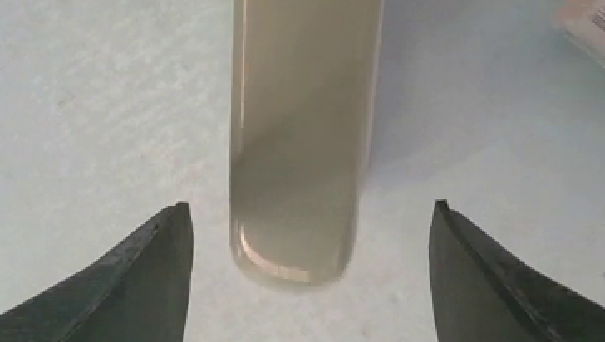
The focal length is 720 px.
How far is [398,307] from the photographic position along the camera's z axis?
204mm

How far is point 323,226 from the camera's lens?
0.506ft

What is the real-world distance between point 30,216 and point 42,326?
135 millimetres

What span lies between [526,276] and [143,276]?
56 millimetres

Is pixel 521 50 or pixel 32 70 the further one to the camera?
pixel 32 70

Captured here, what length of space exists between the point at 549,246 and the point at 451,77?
0.176 ft

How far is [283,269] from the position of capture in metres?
0.160

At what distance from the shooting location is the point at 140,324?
4.06 inches

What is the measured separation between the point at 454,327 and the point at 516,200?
0.072 metres

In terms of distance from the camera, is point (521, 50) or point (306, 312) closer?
point (521, 50)

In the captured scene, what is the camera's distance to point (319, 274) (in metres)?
0.160

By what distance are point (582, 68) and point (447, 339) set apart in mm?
81

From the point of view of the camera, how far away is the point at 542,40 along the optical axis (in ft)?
0.555

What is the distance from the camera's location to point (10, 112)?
0.653 feet

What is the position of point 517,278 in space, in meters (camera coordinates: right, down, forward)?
(0.031, 0.015, 0.102)

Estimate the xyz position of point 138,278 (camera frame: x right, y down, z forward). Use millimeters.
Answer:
(-23, 15, 104)

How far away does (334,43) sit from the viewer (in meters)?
0.138

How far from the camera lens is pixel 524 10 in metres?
0.167

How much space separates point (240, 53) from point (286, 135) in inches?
0.75

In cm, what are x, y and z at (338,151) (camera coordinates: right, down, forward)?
(0.7, -0.4, 14.7)
